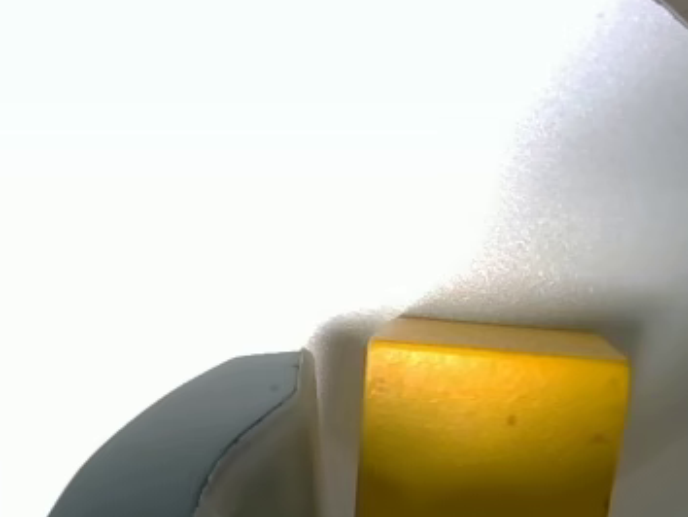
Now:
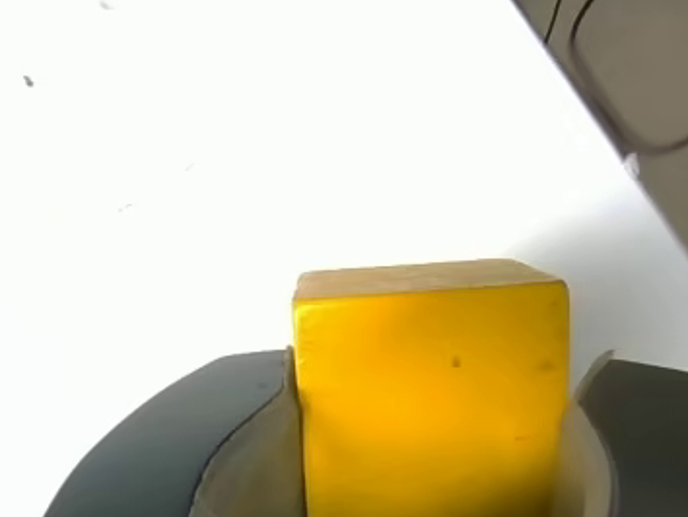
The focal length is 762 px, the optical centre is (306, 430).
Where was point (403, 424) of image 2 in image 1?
moved
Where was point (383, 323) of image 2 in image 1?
moved
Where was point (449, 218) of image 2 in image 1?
out of view
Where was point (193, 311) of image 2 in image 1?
out of view
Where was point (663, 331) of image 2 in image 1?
out of view
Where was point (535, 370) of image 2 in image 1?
moved
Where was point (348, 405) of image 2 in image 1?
moved
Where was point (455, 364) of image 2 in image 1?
moved
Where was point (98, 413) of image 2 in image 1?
out of view
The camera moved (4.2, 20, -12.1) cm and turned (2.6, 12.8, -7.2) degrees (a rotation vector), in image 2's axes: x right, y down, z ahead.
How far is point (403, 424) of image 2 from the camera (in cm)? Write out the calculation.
Match in image 1: it moved, so can't triangulate
Depth ≈ 10.9 cm
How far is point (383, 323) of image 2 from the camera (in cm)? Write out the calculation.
Match in image 1: it moved, so can't triangulate
Depth ≈ 10.5 cm
